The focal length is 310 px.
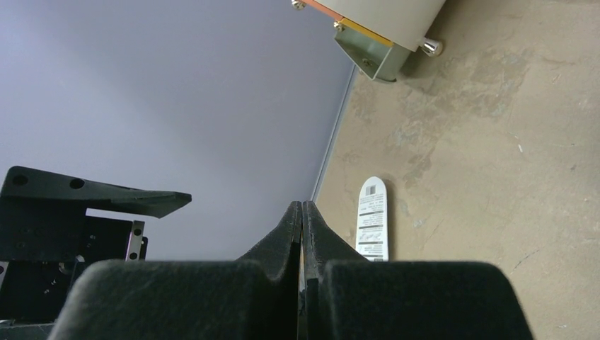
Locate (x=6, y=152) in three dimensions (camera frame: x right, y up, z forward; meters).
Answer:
(-0.583, 0.044, 0.592)

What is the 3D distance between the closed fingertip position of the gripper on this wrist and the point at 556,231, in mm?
261

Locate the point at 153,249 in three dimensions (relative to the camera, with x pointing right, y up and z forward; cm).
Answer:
(-36.7, -18.0, 73.8)

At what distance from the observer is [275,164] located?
782 mm

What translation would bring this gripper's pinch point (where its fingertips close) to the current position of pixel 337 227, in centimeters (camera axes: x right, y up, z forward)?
(6.6, -9.1, 47.7)

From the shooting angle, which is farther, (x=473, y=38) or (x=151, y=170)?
(x=151, y=170)

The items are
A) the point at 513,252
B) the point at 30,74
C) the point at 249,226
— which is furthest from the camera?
the point at 249,226

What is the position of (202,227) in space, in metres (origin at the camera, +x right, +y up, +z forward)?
(-0.258, -0.131, 0.762)

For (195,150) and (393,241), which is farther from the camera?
(195,150)

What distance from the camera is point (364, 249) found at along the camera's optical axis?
0.50 m

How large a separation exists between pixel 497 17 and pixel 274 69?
0.47 metres

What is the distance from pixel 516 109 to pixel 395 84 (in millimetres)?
242

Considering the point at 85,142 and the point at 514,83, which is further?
the point at 85,142

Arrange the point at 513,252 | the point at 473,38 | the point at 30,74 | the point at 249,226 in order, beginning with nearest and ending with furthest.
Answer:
the point at 513,252 → the point at 473,38 → the point at 30,74 → the point at 249,226

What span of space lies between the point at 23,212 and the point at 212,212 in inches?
21.99

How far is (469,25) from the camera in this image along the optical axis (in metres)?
0.41

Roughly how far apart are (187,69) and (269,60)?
18.1 cm

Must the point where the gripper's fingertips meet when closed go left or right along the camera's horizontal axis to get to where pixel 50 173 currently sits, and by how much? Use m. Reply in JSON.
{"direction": "left", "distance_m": 0.178}

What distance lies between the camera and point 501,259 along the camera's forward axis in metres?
0.31

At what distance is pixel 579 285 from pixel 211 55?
695 millimetres

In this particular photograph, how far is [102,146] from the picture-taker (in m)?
0.64

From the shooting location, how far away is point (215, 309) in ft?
0.10

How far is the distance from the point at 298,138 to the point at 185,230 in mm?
361

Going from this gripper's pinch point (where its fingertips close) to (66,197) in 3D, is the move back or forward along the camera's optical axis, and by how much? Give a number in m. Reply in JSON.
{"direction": "forward", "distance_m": 0.060}

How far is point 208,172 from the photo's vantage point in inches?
28.80

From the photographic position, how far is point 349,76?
0.76 m

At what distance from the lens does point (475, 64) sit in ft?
1.29
